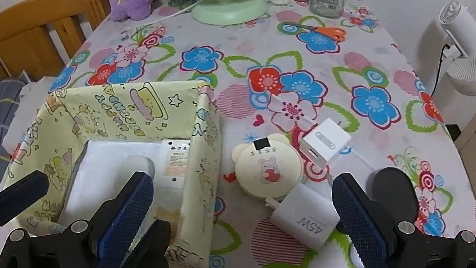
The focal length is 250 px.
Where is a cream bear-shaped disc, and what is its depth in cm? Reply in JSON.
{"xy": [269, 171], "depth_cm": 25.5}
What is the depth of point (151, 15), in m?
0.547
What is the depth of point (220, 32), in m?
0.465
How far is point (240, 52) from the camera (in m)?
0.415
